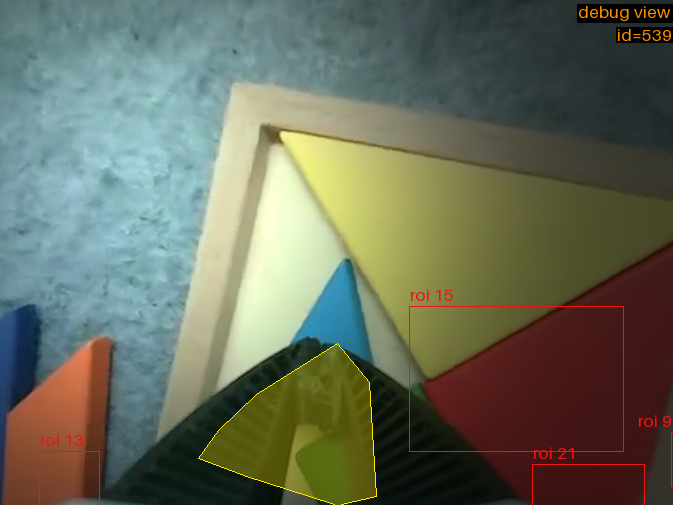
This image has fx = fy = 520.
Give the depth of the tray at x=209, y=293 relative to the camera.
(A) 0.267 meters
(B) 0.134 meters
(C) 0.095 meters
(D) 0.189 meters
(B) 0.134 meters
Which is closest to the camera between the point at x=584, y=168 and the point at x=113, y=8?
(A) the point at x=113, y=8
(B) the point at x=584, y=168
(B) the point at x=584, y=168
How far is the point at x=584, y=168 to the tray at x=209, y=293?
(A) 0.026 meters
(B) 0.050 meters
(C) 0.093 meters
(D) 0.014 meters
(C) 0.093 meters
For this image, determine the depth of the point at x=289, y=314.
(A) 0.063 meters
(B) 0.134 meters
(B) 0.134 meters
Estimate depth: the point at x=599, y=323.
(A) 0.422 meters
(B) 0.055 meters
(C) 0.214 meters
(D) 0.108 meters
(D) 0.108 meters
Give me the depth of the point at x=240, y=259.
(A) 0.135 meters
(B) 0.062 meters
(A) 0.135 meters
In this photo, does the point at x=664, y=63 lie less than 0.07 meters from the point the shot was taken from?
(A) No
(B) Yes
(A) No
